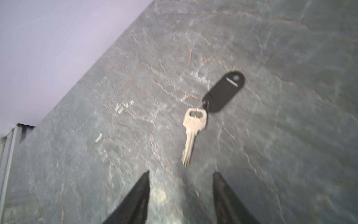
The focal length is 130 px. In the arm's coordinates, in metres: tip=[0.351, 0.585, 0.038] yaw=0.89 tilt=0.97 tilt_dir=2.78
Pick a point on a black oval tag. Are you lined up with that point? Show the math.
Black oval tag: pixel (223, 91)
Spot straight below the gripper: (189, 177)
Error right in the image: about 0.040 m
Error up in the image: about 0.073 m
Image right, in the arm's axes = (cos(yaw), sin(yaw)) = (cos(0.89), sin(0.89)) = (0.629, 0.777)
Image up, in the arm's axes = (-sin(yaw), cos(yaw)) = (-0.777, 0.629)
Move = error right * image right + error up * image up = 0.040 * (0.629, 0.777) + 0.073 * (-0.777, 0.629) = (-0.032, 0.077) m
Target = tip + move = (0.351, 0.585) + (-0.032, 0.077) = (0.319, 0.662) m
Length of the move = sqrt((-0.032)^2 + 0.077^2) = 0.083 m
Lined up (within 0.02 m)? 0.083 >= 0.02, so no
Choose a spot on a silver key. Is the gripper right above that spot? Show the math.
Silver key: pixel (192, 131)
Spot straight below the gripper: (189, 177)
Error right in the image: about 0.005 m
Error up in the image: about 0.038 m
Image right, in the arm's axes = (cos(yaw), sin(yaw)) = (cos(0.89), sin(0.89)) = (0.629, 0.777)
Image up, in the arm's axes = (-sin(yaw), cos(yaw)) = (-0.777, 0.629)
Move = error right * image right + error up * image up = 0.005 * (0.629, 0.777) + 0.038 * (-0.777, 0.629) = (-0.026, 0.028) m
Target = tip + move = (0.351, 0.585) + (-0.026, 0.028) = (0.325, 0.613) m
Length of the move = sqrt((-0.026)^2 + 0.028^2) = 0.038 m
Lined up (within 0.02 m)? 0.038 >= 0.02, so no
